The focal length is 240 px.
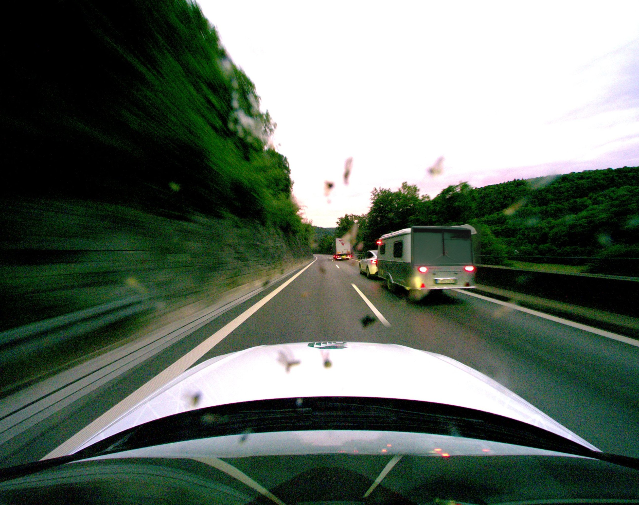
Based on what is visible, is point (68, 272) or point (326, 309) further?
point (326, 309)

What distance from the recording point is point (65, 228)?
14.7 feet

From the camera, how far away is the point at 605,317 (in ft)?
15.0

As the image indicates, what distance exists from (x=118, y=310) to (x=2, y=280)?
1.85 meters

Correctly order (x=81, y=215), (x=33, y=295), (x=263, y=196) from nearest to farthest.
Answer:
(x=33, y=295) < (x=81, y=215) < (x=263, y=196)

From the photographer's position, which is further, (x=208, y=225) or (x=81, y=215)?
(x=208, y=225)

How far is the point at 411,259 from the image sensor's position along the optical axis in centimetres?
646

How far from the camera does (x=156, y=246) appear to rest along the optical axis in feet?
18.4

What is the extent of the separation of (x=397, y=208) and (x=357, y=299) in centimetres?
5861

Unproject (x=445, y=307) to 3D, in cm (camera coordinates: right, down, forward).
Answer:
(315, 145, 620)

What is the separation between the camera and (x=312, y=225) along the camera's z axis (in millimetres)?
60045

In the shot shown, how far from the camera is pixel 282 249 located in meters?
22.0

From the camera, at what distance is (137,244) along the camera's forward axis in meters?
5.13

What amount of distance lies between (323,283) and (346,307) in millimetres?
5433

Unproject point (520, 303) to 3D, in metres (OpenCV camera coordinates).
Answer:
(5.19, 1.36, 6.33)

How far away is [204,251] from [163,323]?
3.24 metres

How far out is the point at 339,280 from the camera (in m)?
13.2

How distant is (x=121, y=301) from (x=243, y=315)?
240 centimetres

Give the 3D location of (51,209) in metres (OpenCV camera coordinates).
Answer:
(-5.10, -0.76, 4.48)

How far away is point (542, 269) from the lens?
6.87m

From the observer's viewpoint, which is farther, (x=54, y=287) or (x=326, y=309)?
(x=326, y=309)

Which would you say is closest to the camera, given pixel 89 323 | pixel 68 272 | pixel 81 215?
pixel 89 323

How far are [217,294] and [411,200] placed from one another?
60.8m
